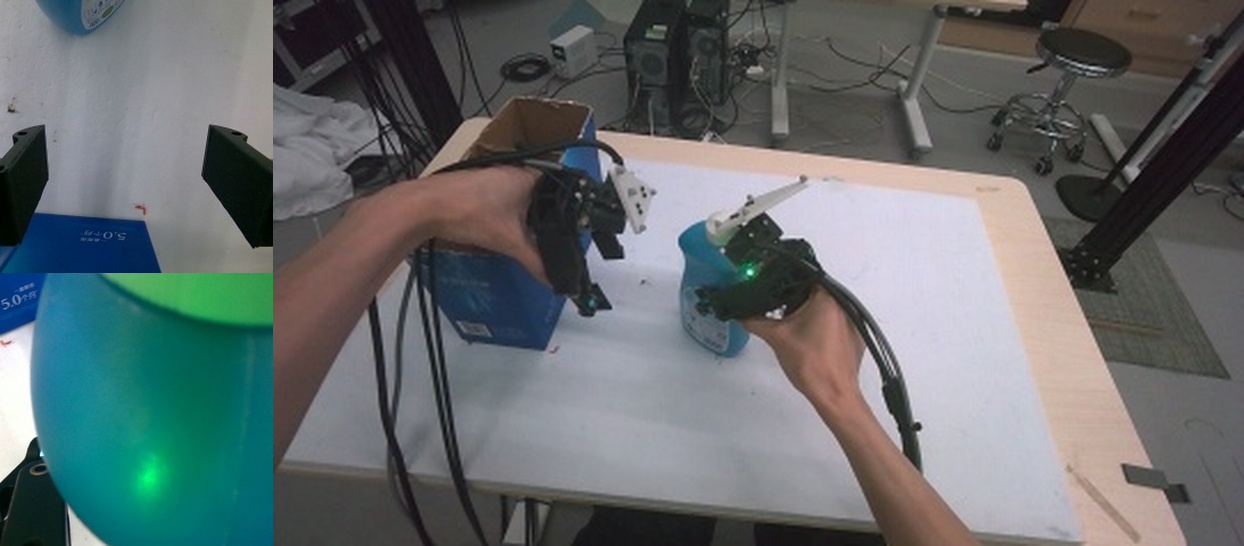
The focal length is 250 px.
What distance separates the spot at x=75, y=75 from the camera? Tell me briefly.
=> The distance between the lens and the spot at x=75, y=75 is 19 cm.
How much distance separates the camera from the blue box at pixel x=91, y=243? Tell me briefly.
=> From the viewpoint of this photo, the blue box at pixel x=91, y=243 is 17 cm away.
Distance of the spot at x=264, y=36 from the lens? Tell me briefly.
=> The z-distance from the camera to the spot at x=264, y=36 is 21 cm.
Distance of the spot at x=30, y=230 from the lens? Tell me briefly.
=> Relative to the camera, the spot at x=30, y=230 sits at a depth of 18 cm.
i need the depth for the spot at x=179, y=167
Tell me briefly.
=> Looking through the camera, the spot at x=179, y=167 is about 21 cm away.
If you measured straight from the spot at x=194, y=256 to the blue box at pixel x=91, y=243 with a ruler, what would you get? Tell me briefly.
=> The distance from the spot at x=194, y=256 to the blue box at pixel x=91, y=243 is 10 cm.
